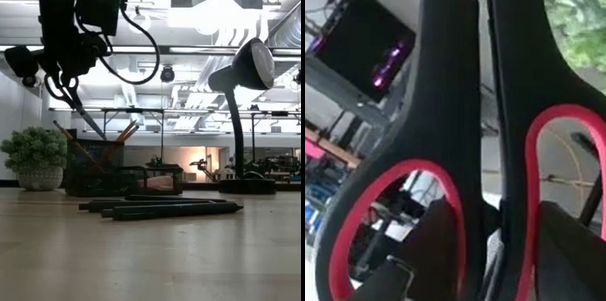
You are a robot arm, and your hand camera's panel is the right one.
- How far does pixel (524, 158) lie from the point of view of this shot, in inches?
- The camera is 4.1 inches from pixel (524, 158).
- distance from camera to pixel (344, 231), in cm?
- Around 9.9 centimeters.
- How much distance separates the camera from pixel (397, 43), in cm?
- About 265.6 centimeters.
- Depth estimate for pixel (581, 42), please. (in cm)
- Approximately 19.9 centimeters.
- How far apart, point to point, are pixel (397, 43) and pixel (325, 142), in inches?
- Around 31.4 inches.
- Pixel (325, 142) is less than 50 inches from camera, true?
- nope
